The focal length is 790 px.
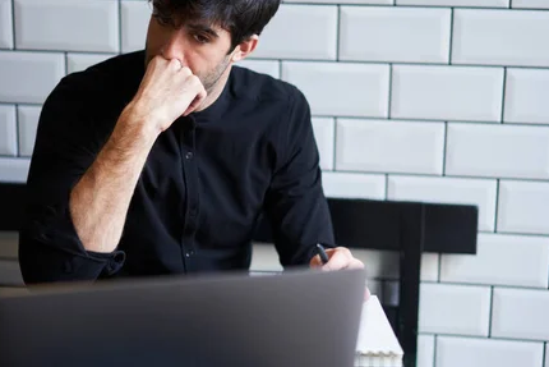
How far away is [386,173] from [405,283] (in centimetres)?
26

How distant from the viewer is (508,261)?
6.15 feet

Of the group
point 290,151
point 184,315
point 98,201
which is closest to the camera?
point 184,315

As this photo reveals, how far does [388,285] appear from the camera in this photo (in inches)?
76.1

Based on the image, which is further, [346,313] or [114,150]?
[114,150]

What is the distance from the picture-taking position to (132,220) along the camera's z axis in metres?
1.58

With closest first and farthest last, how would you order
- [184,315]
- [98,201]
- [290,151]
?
[184,315], [98,201], [290,151]

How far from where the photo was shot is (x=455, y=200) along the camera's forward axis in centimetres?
185

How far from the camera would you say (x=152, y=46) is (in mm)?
1459

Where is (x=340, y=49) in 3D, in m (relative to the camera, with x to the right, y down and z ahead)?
(0.15, -0.31, 1.82)

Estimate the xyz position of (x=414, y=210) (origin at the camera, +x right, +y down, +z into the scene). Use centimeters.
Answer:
(32, 6, 183)

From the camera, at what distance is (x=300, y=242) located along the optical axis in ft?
5.50

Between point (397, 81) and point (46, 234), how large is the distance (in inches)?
34.9

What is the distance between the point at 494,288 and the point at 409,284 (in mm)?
214

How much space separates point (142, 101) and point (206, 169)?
11.4 inches

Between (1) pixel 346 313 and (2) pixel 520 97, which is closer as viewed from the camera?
(1) pixel 346 313

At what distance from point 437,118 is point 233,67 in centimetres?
48

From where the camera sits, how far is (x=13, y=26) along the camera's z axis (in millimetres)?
1892

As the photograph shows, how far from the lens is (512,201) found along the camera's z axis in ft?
6.05

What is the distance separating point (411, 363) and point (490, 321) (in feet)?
0.71

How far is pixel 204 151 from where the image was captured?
1.62m

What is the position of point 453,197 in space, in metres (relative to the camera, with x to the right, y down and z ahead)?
(0.42, 0.03, 1.85)

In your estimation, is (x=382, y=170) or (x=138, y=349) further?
(x=382, y=170)
